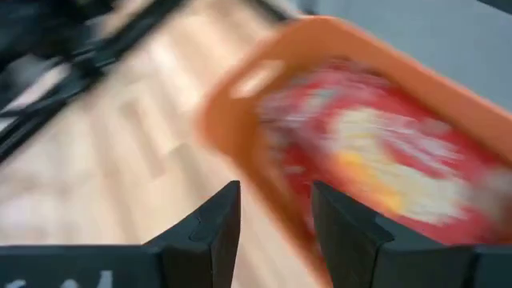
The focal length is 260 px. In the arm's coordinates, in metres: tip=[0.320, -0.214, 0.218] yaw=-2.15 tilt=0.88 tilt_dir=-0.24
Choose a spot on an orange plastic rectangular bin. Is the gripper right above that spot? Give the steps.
Orange plastic rectangular bin: pixel (264, 104)
Going straight down, the gripper lands at: (335, 241)
Offset right in the image ≈ -0.051 m
Offset up in the image ≈ 0.140 m
Image right, in the arm's axes = (cos(yaw), sin(yaw)) = (cos(-2.15), sin(-2.15)) = (-0.547, -0.837)
Image up, in the arm's axes = (-sin(yaw), cos(yaw)) = (0.837, -0.547)
Move = offset right × image right + offset up × image up = -0.051 × (-0.547, -0.837) + 0.140 × (0.837, -0.547) = (0.145, -0.034) m
Target = tip + move = (0.320, -0.214) + (0.145, -0.034) = (0.465, -0.248) m
Distance to move = √(0.145² + (-0.034)²) = 0.149 m
Lined up (within 0.02 m)? 0.149 ≥ 0.02, so no
